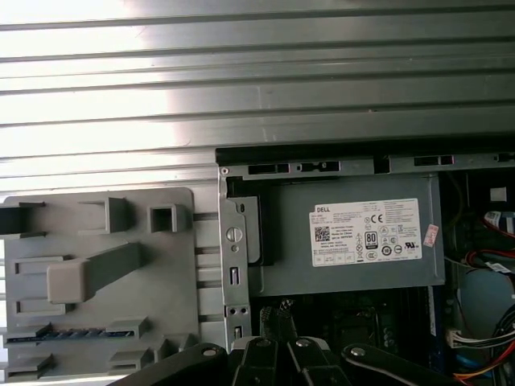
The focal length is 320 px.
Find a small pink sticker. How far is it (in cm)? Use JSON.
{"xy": [431, 233], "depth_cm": 22.1}
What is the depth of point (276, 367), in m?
0.09
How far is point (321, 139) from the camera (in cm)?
38.0
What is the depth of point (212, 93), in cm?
37.9
